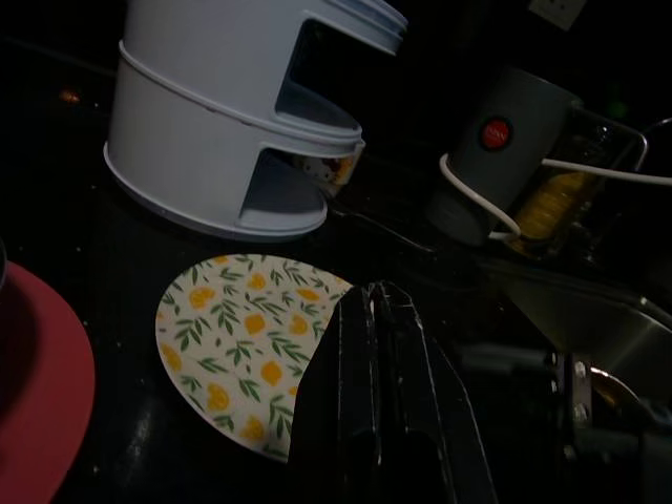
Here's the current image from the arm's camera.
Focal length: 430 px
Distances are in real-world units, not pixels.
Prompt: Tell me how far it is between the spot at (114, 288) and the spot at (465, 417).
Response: 264 mm

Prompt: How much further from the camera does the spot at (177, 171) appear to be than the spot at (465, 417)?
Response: 277 mm

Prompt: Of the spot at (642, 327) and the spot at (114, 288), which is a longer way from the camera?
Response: the spot at (642, 327)

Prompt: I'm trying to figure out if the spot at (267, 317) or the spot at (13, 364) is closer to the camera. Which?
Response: the spot at (13, 364)

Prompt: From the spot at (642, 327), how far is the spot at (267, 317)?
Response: 793 mm

